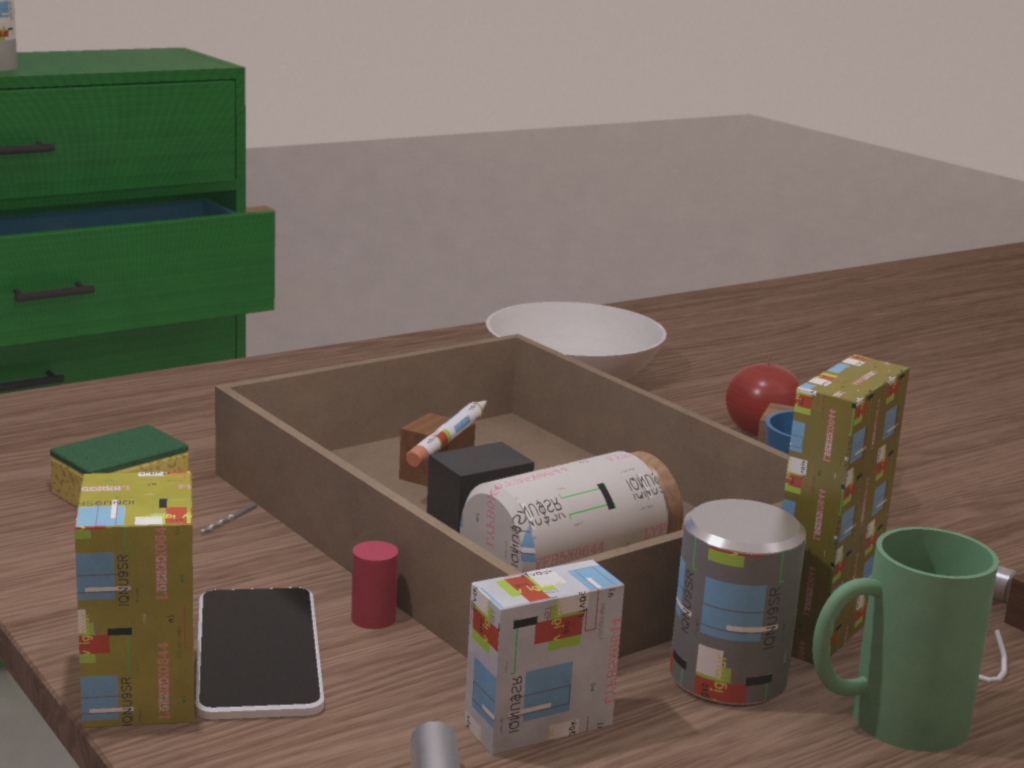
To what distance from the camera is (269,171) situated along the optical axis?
554.8cm

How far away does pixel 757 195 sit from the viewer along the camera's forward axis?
561.8 centimetres

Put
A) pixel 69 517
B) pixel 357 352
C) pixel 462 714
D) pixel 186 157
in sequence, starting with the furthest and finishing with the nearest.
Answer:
1. pixel 186 157
2. pixel 357 352
3. pixel 69 517
4. pixel 462 714

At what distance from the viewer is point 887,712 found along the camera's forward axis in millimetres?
929

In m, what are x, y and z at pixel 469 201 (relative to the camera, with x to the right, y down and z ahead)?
(-0.142, -0.612, 5.270)

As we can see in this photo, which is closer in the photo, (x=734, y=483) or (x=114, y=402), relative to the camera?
(x=734, y=483)

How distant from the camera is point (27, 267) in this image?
2018 millimetres

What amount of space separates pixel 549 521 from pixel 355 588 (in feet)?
0.44

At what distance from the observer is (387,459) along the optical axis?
1304 mm

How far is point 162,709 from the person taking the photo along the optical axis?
90.6cm

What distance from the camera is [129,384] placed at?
4.756 ft

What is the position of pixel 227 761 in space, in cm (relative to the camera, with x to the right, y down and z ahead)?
(-15.9, 21.1, 87.8)

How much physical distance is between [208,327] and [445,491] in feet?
4.12

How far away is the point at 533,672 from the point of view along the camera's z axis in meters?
0.89

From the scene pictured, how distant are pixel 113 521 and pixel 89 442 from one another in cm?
36.1

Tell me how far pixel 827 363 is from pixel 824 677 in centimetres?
73.7

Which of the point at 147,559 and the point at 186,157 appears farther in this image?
the point at 186,157

